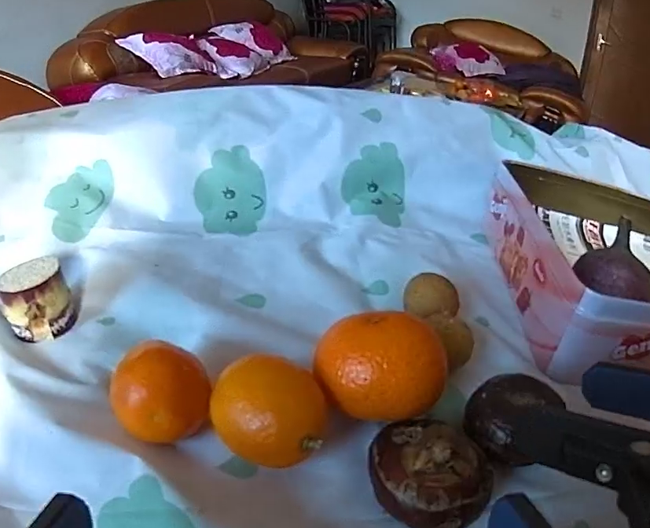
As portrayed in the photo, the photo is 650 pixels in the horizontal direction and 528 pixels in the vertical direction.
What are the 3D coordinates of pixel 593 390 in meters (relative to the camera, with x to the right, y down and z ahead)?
(0.106, 0.044, 0.163)

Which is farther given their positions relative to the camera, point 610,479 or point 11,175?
point 11,175

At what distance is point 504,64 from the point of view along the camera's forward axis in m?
3.347

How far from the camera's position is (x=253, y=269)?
24.9 centimetres

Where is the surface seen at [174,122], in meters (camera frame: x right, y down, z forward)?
(-0.095, -0.095, 0.295)

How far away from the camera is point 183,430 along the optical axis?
144mm

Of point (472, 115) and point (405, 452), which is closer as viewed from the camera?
point (405, 452)

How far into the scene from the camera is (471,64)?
3.212m

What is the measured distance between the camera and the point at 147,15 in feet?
7.788

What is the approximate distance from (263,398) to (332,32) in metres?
4.174

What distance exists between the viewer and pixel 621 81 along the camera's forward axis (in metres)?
3.505

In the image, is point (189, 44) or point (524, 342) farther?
point (189, 44)

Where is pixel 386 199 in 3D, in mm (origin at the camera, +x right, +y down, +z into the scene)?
(39, -42, 308)

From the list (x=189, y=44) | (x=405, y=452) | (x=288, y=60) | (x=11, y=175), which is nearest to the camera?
(x=405, y=452)

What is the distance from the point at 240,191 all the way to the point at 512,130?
20.5 cm

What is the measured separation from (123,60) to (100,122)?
7.264 ft

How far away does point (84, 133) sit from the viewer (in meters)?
0.283

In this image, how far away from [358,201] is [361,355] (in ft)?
0.552

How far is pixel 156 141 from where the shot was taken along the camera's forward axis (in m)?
0.289

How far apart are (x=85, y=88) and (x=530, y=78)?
3.062 m

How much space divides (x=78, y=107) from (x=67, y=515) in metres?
0.309

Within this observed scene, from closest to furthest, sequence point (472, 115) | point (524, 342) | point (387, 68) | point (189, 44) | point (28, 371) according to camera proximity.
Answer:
point (28, 371) → point (524, 342) → point (472, 115) → point (189, 44) → point (387, 68)

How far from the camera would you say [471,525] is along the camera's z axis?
134 millimetres
